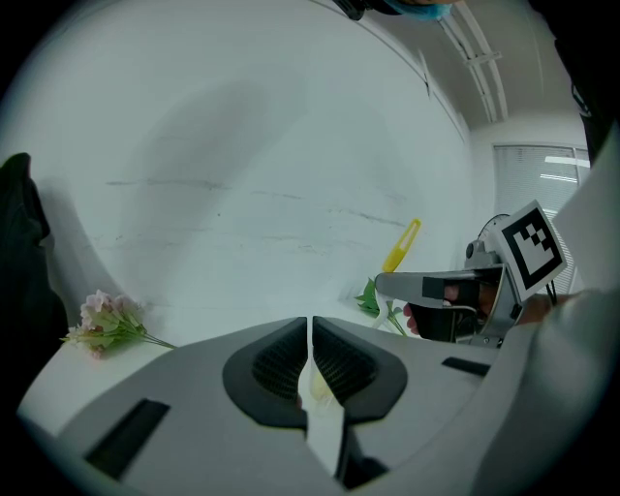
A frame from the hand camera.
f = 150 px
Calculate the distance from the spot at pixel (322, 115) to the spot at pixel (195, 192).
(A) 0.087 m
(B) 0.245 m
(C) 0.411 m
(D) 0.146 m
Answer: (C)
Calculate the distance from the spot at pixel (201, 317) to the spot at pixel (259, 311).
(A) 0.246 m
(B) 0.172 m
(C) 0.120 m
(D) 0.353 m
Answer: (B)
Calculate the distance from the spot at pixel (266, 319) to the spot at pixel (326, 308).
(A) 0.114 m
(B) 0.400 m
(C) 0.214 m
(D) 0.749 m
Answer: (C)
